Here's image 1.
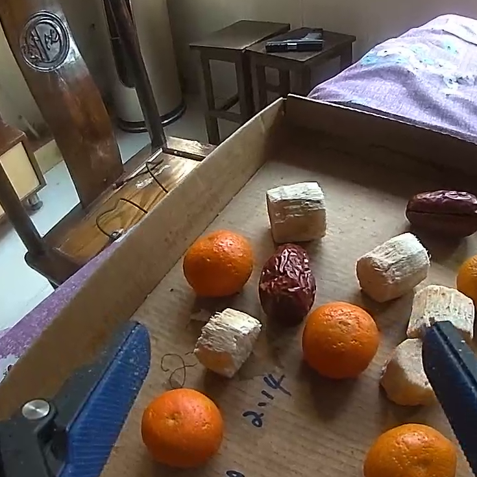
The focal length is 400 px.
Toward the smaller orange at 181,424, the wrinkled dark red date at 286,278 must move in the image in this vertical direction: down.
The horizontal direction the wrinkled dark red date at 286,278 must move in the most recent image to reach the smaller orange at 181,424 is left.
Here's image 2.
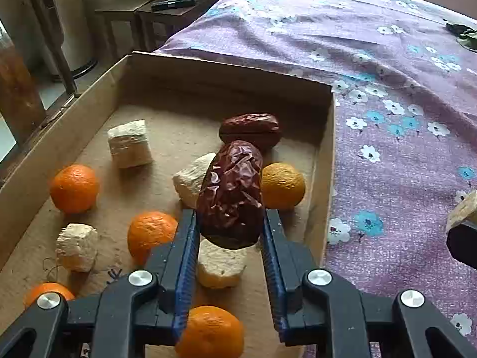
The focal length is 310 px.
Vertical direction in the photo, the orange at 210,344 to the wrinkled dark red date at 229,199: up.
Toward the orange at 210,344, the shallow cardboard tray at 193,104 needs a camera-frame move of 1.0 inches right, 5.0 inches down and 6.7 inches back.
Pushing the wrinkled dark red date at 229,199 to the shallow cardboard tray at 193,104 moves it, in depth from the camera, farther
